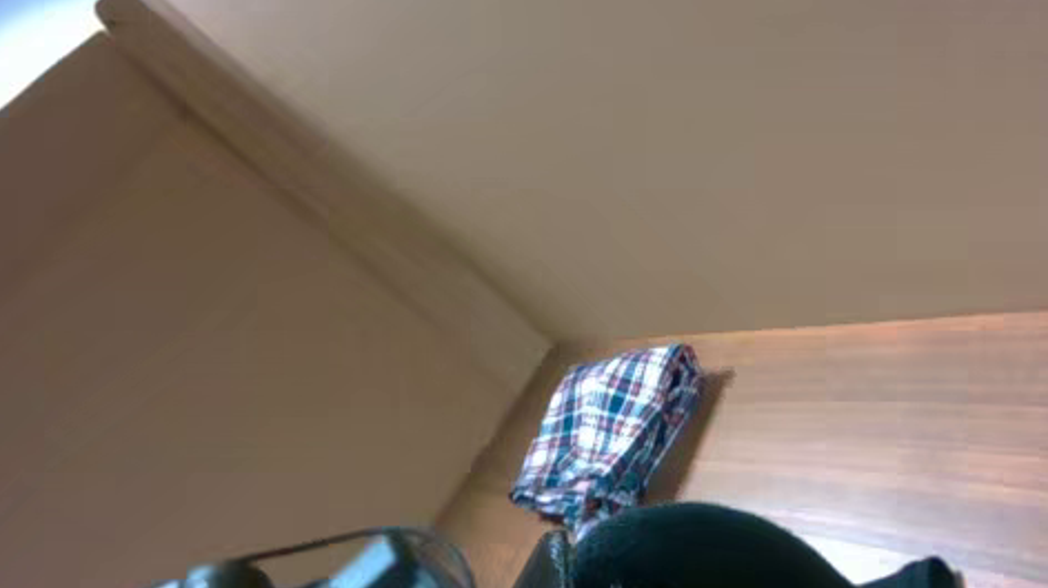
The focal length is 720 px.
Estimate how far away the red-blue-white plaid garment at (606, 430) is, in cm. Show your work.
Real size ≈ 21.7 cm
Opposite edges: (555, 516), (655, 348)
Apparent size = √((655 − 555)² + (516 − 348)²) = 196 px
Depth = focal length × real size / apparent size = 720 × 21.7 / 196 = 79.7 cm
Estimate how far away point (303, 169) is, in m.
1.00
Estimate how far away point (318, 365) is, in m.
1.02
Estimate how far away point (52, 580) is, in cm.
85.0
